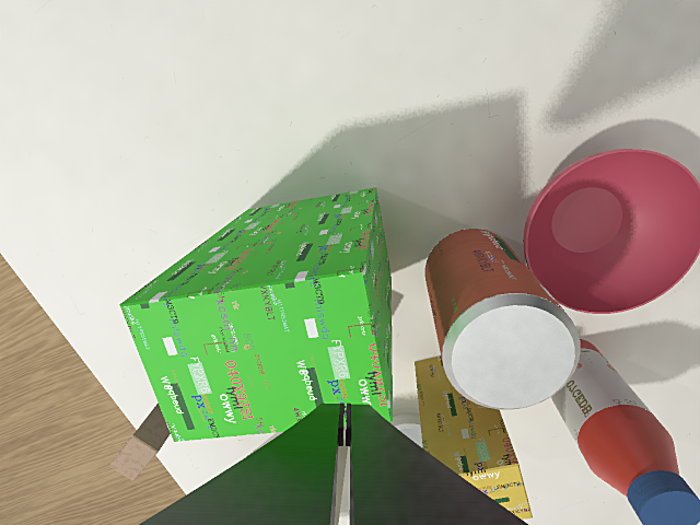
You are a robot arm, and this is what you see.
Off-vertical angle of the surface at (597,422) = 0 degrees
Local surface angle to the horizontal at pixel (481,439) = 90 degrees
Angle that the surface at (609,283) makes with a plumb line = 38 degrees
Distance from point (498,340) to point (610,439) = 110 mm
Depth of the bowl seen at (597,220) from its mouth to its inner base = 40 mm
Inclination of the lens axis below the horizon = 69 degrees
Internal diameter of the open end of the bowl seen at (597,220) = 103 mm
